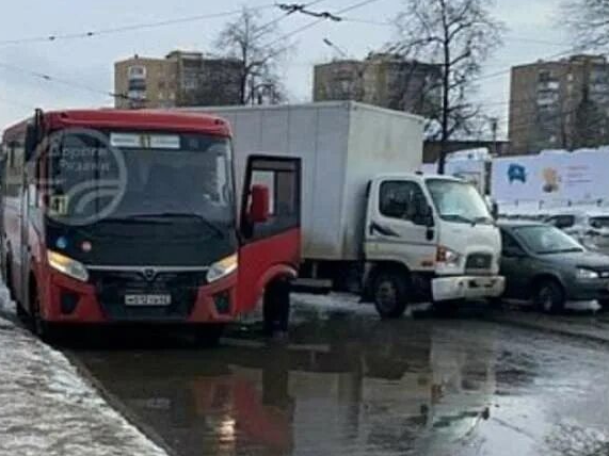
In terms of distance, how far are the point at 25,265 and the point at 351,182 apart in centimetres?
509

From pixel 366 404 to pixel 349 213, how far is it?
22.5ft

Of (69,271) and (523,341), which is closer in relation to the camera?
(69,271)

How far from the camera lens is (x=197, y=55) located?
6430 centimetres

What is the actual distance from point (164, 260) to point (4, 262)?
6.53m

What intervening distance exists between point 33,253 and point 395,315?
603 cm

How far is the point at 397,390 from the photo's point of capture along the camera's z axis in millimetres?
10244

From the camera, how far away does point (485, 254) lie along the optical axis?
16.0 metres

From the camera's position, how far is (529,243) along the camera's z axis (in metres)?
18.3

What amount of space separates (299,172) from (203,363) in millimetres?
3177

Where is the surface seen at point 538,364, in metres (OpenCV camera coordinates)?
(2.64, 1.55, 12.04)

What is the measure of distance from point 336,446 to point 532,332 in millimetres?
7744

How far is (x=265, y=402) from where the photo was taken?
9.44 meters

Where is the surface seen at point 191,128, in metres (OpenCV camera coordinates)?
(-1.31, -1.15, 12.15)

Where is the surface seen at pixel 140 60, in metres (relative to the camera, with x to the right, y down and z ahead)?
(-11.06, -11.31, 70.63)

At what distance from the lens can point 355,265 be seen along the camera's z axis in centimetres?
1651

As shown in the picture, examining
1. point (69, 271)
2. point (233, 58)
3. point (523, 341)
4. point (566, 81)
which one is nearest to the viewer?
point (69, 271)

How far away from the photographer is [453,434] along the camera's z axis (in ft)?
27.2

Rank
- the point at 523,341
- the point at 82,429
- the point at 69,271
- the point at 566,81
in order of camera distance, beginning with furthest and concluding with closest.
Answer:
the point at 566,81 > the point at 523,341 > the point at 69,271 > the point at 82,429

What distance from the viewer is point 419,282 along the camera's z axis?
1584 cm

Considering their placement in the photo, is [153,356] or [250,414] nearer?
[250,414]

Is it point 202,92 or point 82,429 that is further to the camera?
point 202,92

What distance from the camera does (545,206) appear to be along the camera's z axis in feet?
162
